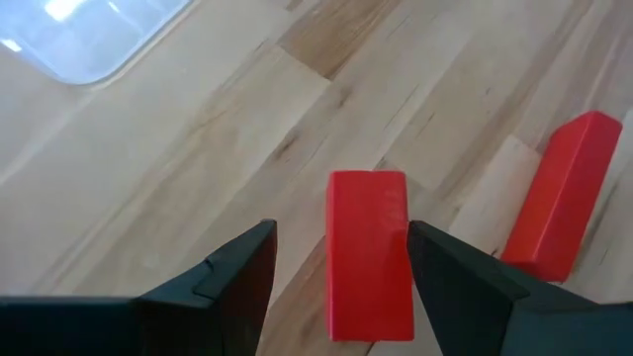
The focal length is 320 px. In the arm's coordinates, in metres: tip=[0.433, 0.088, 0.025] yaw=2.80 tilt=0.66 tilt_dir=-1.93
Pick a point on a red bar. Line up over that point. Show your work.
Red bar: at (368, 251)
Spot straight below the gripper: (346, 239)
Gap right in the image ~ 0.008 m
Gap up in the image ~ -0.005 m
Image right, in the arm's axes = (cos(yaw), sin(yaw)) = (cos(2.80), sin(2.80)) = (-0.942, 0.335)
Image up, in the arm's axes = (-sin(yaw), cos(yaw)) = (-0.335, -0.942)
Move = gap right * image right + gap up * image up = 0.008 * (-0.942, 0.335) + (-0.005) * (-0.335, -0.942) = (-0.006, 0.007) m
Target = tip + move = (0.433, 0.088) + (-0.006, 0.007) = (0.427, 0.095) m
Length of the move = sqrt((-0.006)**2 + 0.007**2) = 0.009 m
Lined up to begin with (within 0.02 m)? 0.009 < 0.02, so yes
